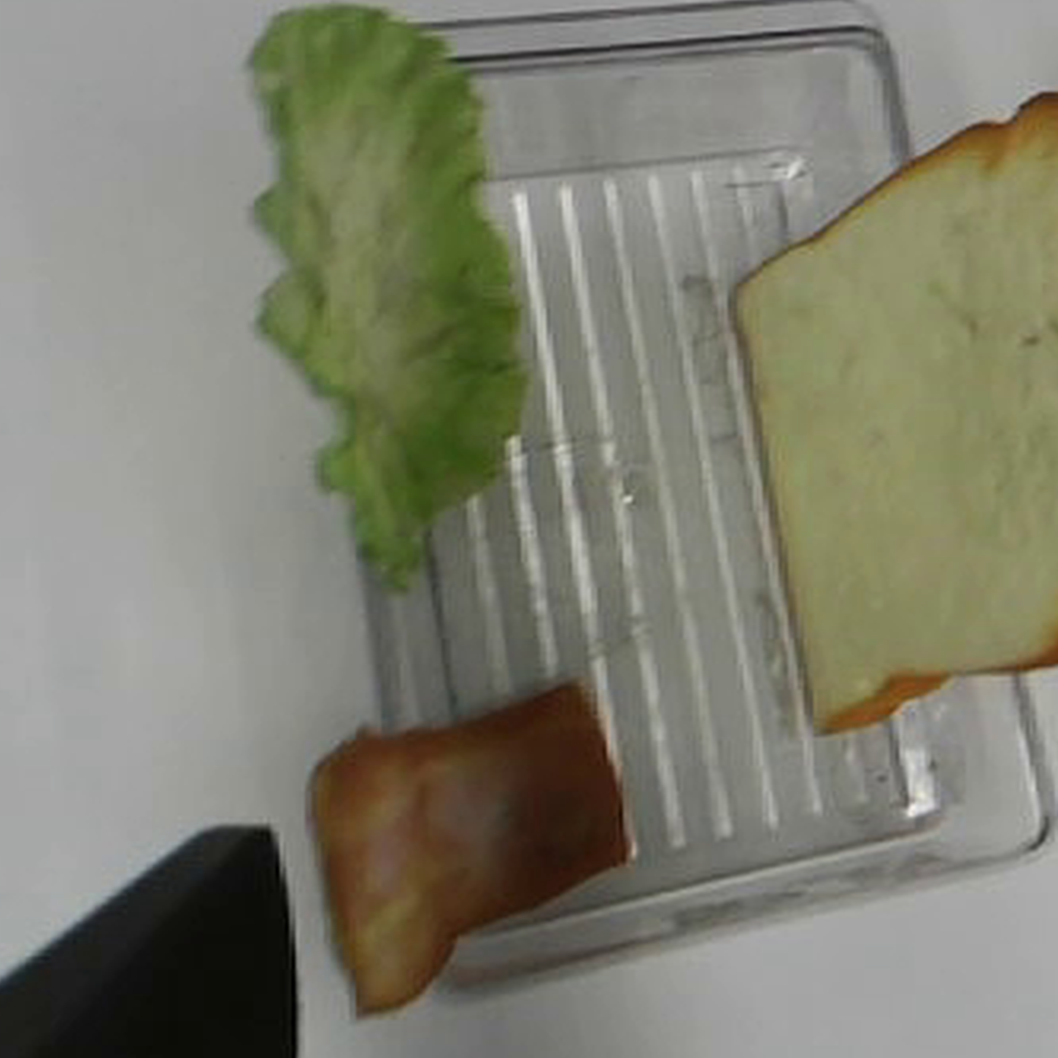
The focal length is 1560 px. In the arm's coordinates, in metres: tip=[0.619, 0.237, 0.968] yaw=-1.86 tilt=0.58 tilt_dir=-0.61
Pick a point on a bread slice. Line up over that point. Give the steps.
Bread slice: pixel (999, 373)
Spot straight below the gripper: (514, 851)
Error right in the picture: about 0.078 m
Error up in the picture: about 0.091 m
Picture right, in the arm's axes = (cos(yaw), sin(yaw)) = (cos(-1.86), sin(-1.86)) = (-0.285, -0.958)
Picture up, in the arm's axes = (-sin(yaw), cos(yaw)) = (0.958, -0.285)
Move = error right * picture right + error up * picture up = 0.078 * (-0.285, -0.958) + 0.091 * (0.958, -0.285) = (0.065, -0.101) m
Target = tip + move = (0.619, 0.237) + (0.065, -0.101) = (0.684, 0.136) m
Distance to move = sqrt(0.065^2 + (-0.101)^2) = 0.120 m
Lined up already (within 0.02 m)? 0.120 >= 0.02, so no
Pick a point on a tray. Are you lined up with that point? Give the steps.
Tray: pixel (675, 141)
Spot straight below the gripper: (514, 851)
Error right in the picture: about 0.032 m
Error up in the picture: about 0.173 m
Picture right, in the arm's axes = (cos(yaw), sin(yaw)) = (cos(-1.86), sin(-1.86)) = (-0.285, -0.958)
Picture up, in the arm's axes = (-sin(yaw), cos(yaw)) = (0.958, -0.285)
Move = error right * picture right + error up * picture up = 0.032 * (-0.285, -0.958) + 0.173 * (0.958, -0.285) = (0.157, -0.080) m
Target = tip + move = (0.619, 0.237) + (0.157, -0.080) = (0.776, 0.157) m
Distance to move = sqrt(0.157^2 + (-0.080)^2) = 0.176 m
Lined up (within 0.02 m)? 0.176 >= 0.02, so no
